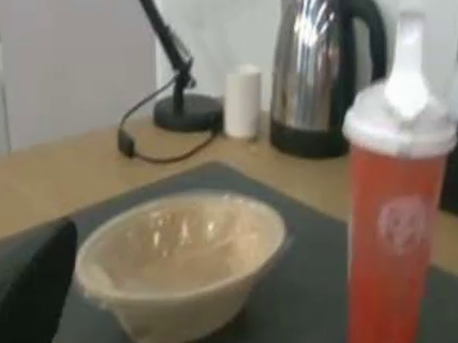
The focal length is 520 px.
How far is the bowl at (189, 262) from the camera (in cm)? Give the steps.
True size ≈ 14.6 cm
Endpoints: (135, 208), (238, 311)
Apparent size = sqrt((238 - 135)^2 + (311 - 208)^2) = 146 px
Distance = focal length * true size / apparent size = 520 * 14.6 / 146 = 52.0 cm
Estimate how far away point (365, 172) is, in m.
0.410
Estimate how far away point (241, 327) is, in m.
0.527
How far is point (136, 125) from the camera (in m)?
1.057
